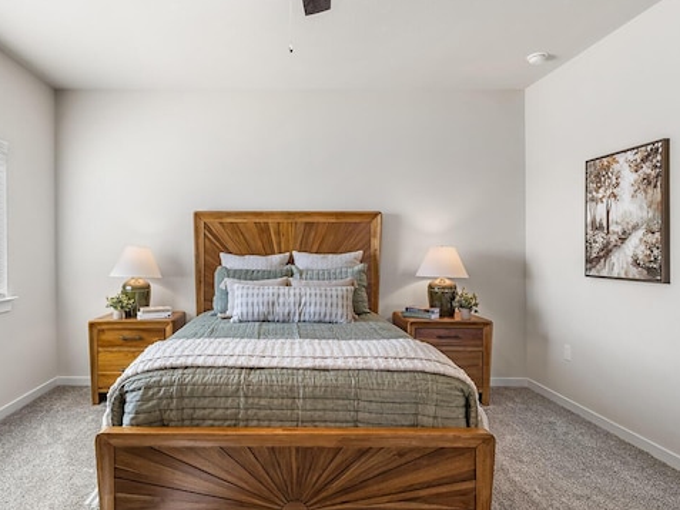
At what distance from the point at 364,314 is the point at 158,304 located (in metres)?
1.84

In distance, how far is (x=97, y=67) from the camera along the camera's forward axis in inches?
130

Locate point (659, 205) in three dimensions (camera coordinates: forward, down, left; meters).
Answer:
(2.73, -0.28, -1.82)

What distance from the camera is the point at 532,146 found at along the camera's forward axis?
4.04 metres

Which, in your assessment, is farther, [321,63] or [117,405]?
[321,63]

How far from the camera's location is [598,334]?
325 centimetres

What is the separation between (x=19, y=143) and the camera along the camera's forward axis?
3.18 meters

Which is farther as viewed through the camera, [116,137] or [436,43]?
[116,137]

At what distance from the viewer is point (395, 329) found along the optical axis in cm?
280

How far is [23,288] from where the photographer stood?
3211mm

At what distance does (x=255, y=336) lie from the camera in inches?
97.4

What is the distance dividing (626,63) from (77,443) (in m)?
4.21

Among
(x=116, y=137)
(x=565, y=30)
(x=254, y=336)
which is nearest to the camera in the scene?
(x=254, y=336)

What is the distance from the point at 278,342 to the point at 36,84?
10.2 ft

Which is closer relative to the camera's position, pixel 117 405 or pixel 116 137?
pixel 117 405

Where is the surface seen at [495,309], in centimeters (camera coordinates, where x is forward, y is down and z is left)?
(409, 50, -138)

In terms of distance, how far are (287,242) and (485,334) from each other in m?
1.77

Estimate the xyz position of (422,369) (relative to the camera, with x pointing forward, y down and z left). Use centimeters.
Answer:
(188, 49, -34)

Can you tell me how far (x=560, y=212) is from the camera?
3.67 m

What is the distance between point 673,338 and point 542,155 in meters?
1.81

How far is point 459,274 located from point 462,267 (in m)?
0.08

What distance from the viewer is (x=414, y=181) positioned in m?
4.03

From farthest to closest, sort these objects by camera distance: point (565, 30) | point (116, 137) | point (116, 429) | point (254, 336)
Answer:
point (116, 137)
point (565, 30)
point (254, 336)
point (116, 429)
